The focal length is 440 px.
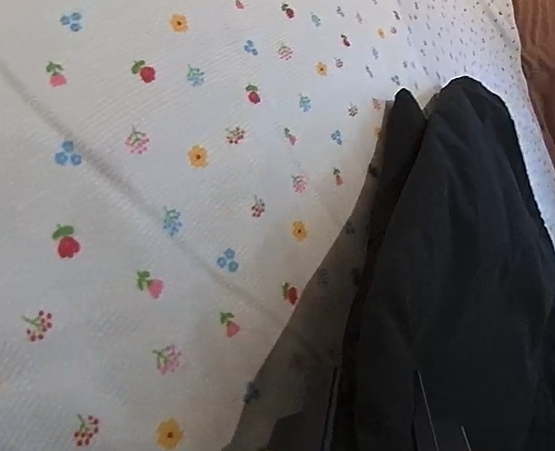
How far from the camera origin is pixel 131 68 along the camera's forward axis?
0.370 ft

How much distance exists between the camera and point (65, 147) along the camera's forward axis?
9.5 cm

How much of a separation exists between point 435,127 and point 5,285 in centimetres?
20.3

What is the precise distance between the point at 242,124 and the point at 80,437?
0.339 ft

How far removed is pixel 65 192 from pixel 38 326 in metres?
0.030

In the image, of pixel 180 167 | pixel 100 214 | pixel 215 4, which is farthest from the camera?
pixel 215 4

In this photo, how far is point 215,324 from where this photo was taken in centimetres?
11.7

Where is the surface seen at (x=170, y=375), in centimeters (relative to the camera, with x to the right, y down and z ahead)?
(-2.8, 3.6, 10.3)

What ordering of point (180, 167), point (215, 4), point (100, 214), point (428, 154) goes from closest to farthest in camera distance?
point (100, 214) → point (180, 167) → point (215, 4) → point (428, 154)

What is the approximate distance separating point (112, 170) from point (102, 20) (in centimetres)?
4.5

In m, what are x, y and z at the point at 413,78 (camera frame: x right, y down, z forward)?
(0.086, -0.099, 0.267)

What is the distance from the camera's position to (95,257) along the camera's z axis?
96 mm

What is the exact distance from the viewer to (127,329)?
0.097 m

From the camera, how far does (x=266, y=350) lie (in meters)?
0.129

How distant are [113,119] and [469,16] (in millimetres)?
539

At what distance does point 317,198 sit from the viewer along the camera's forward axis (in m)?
0.165

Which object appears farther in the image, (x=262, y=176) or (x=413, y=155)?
(x=413, y=155)

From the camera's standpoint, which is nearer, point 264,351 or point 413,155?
point 264,351

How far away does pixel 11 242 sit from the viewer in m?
0.081

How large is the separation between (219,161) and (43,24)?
0.068 metres

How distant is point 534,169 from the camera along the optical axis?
557mm

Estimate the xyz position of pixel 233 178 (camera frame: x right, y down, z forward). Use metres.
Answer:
(-0.014, -0.014, 0.134)

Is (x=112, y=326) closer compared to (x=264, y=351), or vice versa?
(x=112, y=326)
